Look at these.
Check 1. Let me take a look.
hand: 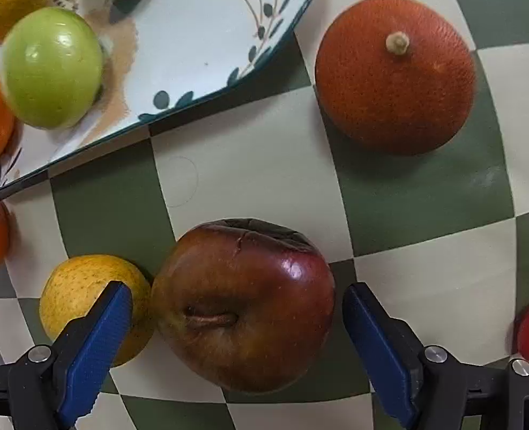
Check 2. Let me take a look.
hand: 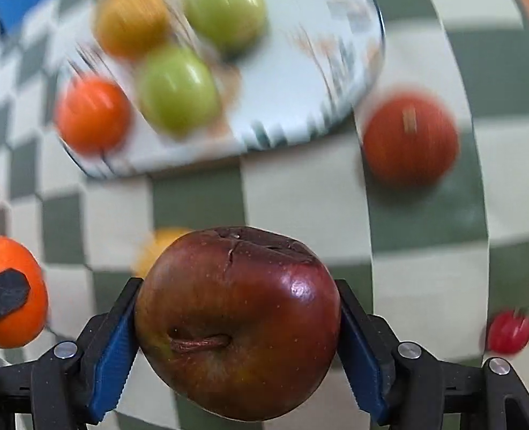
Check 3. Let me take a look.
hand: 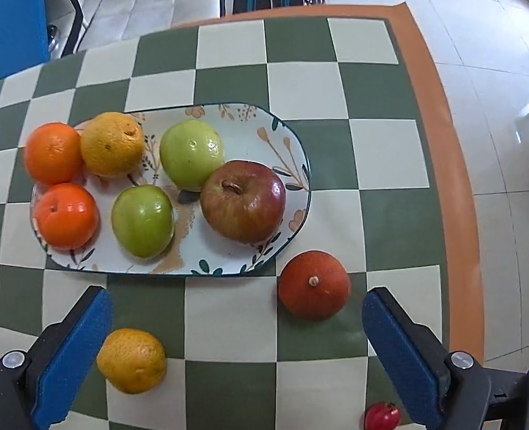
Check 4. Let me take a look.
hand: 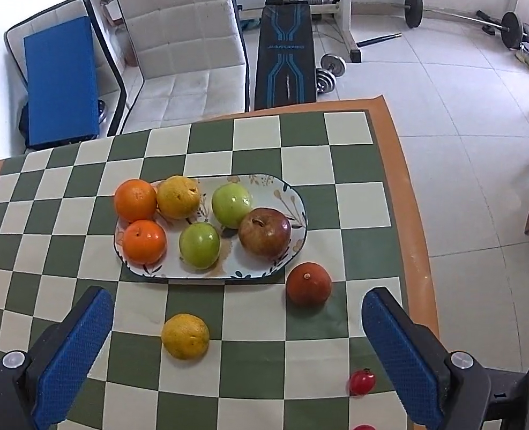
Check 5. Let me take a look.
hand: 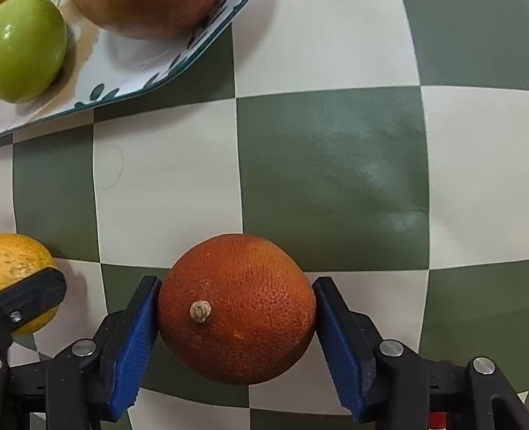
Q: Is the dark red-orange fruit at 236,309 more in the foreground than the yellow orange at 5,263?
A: yes
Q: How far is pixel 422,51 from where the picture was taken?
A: 113 mm
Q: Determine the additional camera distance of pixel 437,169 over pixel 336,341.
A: 32 mm
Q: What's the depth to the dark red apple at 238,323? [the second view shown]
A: 76 mm
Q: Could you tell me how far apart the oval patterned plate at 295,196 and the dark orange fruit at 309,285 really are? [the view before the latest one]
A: 132 mm
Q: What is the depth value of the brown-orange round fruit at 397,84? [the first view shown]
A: 77 mm
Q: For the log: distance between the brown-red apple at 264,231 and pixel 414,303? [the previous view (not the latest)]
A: 216 mm
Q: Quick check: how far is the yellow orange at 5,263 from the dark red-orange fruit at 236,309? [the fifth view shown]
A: 115 mm
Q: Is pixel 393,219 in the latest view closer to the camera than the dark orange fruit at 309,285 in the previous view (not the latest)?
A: yes
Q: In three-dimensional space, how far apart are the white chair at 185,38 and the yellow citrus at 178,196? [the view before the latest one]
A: 823 mm
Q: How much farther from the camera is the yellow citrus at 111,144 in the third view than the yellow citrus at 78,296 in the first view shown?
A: 129 mm
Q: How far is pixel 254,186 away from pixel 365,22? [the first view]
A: 81 mm
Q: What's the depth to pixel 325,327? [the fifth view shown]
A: 97 mm
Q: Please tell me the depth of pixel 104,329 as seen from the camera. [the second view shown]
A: 79 mm
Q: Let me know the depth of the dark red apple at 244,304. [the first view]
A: 92 mm
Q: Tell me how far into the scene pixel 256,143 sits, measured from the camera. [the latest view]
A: 132 mm
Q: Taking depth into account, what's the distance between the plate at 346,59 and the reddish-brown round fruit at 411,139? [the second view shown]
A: 77 mm
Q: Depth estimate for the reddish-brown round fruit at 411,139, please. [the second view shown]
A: 147 mm
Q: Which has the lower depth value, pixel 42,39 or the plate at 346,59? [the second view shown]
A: the plate at 346,59
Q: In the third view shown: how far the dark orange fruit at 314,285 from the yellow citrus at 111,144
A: 192 mm
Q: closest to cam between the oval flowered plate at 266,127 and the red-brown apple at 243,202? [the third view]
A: the red-brown apple
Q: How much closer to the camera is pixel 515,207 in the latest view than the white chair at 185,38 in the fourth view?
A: 878 mm
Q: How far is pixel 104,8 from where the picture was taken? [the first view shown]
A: 134 mm
